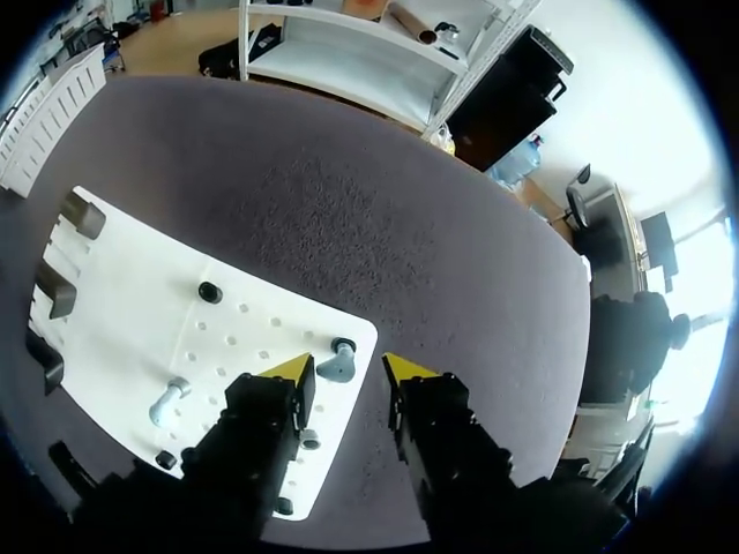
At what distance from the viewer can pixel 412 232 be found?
0.177m

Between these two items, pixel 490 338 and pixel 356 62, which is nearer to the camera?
pixel 490 338

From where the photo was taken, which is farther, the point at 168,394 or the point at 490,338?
the point at 490,338

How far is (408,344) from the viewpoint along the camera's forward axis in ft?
0.506

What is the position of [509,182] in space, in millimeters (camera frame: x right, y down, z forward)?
(983, -550, 1259)

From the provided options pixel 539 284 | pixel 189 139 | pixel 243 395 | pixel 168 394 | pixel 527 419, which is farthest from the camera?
pixel 539 284

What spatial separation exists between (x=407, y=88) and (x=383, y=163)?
143.0 cm

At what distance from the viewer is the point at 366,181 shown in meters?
0.177

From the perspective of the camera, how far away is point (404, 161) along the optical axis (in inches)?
7.65

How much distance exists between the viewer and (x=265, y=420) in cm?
6.1

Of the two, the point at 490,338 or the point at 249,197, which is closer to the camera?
the point at 249,197

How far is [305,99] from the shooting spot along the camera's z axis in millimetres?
185

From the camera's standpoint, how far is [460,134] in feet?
3.855

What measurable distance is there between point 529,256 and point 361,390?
0.714 feet

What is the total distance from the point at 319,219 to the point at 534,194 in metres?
1.997

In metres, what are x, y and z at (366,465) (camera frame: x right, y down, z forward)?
(0.008, 0.132, 0.125)

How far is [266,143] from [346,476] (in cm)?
24.8

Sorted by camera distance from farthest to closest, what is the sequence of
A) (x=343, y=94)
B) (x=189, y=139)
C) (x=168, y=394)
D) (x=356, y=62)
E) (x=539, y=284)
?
(x=356, y=62)
(x=343, y=94)
(x=539, y=284)
(x=189, y=139)
(x=168, y=394)

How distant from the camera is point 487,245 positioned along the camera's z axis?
0.648ft

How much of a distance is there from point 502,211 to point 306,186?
0.645 ft

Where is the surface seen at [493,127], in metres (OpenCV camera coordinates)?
(0.763, -0.782, 1.021)

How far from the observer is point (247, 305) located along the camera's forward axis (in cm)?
12.7

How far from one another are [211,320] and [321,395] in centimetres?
7.5
